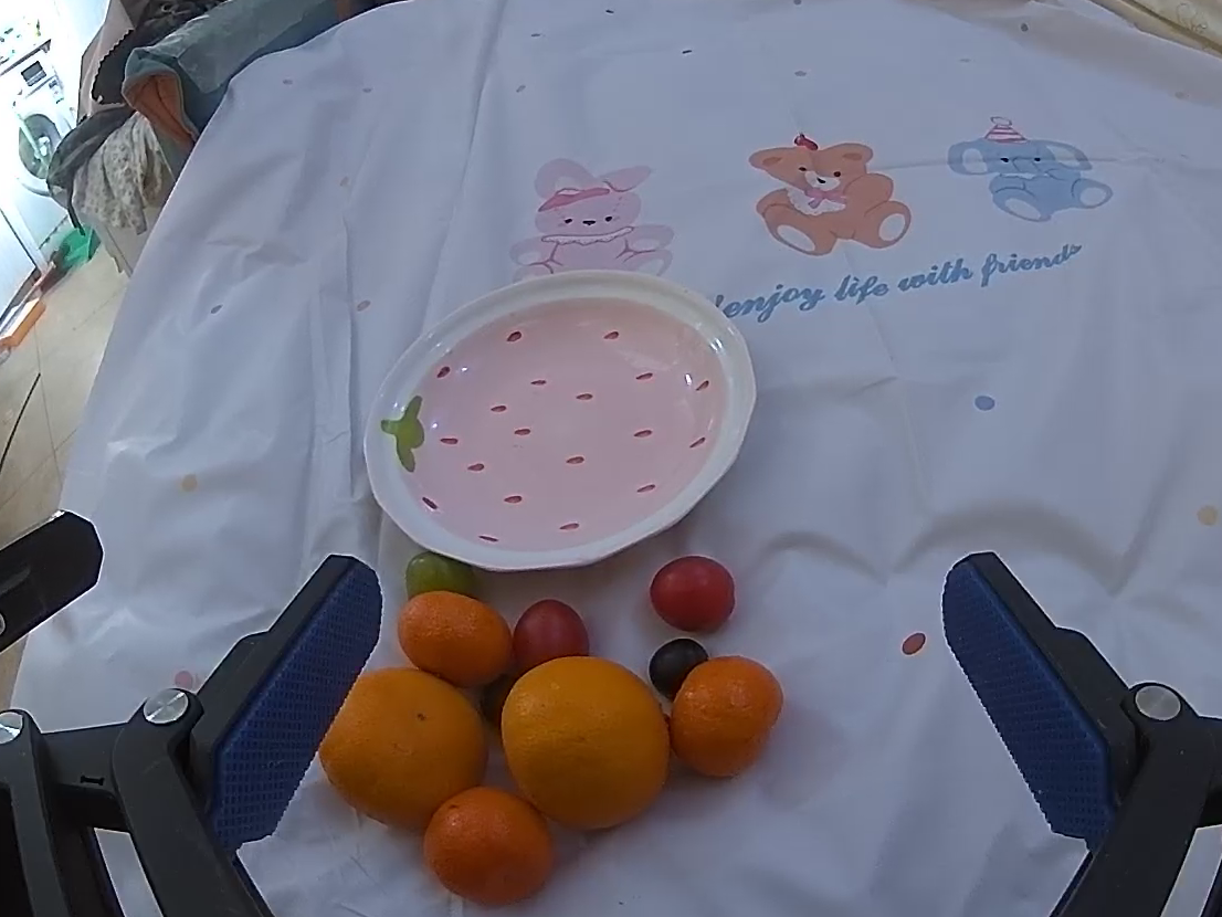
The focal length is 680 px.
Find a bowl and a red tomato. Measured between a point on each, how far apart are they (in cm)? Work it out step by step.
Bowl: at (565, 417), depth ≈ 36.0 cm
Red tomato: at (693, 591), depth ≈ 25.6 cm
Difference in the image plane ≈ 8.8 cm
Depth difference = 36.0 − 25.6 = 10.4 cm
Straight-line distance = √(difference in the image plane² + depth difference²) = √(8.8² + 10.4²) = 13.6 cm
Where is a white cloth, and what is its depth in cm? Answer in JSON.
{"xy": [1202, 397], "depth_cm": 27.9}
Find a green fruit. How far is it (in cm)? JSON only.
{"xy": [429, 571], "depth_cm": 27.0}
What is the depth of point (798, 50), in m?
0.639
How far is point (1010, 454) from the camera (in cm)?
28.9
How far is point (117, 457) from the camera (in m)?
0.329
